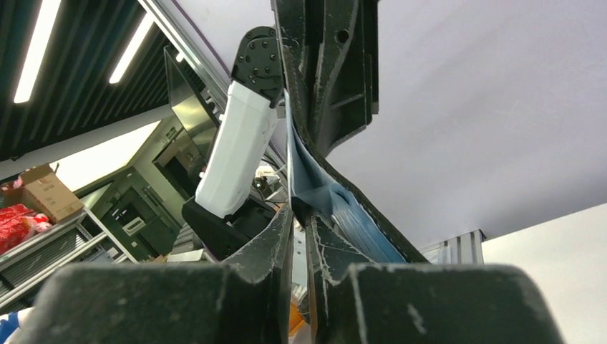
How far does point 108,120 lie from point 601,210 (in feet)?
14.564

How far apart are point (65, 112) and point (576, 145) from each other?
151.17 inches

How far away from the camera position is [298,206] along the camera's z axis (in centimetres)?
13.8

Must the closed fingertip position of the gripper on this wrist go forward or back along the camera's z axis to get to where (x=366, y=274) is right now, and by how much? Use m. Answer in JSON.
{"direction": "back", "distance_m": 0.114}

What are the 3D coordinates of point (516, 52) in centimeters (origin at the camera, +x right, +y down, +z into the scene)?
(34.1, -19.2, 48.8)

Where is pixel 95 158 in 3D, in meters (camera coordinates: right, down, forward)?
(-2.616, -0.183, 3.891)

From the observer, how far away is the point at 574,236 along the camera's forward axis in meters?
0.484

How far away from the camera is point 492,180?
592 millimetres

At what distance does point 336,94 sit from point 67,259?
358.2 centimetres

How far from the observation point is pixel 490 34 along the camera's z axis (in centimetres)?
49.0

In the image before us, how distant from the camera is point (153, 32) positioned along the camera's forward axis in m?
3.024

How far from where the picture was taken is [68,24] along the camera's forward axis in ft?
7.268

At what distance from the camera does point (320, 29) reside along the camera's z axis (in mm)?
189

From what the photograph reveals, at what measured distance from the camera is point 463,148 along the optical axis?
587mm

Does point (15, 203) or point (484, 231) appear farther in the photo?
point (15, 203)

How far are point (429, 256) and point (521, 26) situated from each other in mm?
462

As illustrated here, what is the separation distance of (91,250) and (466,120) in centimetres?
357.8

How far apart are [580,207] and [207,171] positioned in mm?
641

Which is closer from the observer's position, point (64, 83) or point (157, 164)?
point (64, 83)

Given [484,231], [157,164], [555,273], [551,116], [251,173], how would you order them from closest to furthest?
[251,173] < [555,273] < [551,116] < [484,231] < [157,164]

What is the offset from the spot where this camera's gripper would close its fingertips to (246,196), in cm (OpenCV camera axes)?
(-7.3, 1.5, 26.9)

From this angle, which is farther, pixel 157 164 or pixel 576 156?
pixel 157 164

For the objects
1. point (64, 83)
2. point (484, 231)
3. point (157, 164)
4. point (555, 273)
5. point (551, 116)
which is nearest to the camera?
point (555, 273)

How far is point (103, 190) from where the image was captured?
421.6 centimetres

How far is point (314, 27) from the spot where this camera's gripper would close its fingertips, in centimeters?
11.4

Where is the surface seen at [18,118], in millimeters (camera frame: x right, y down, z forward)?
(-2449, -472, 2655)

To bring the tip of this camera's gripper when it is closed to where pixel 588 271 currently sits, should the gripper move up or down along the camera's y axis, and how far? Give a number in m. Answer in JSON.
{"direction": "down", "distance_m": 0.119}
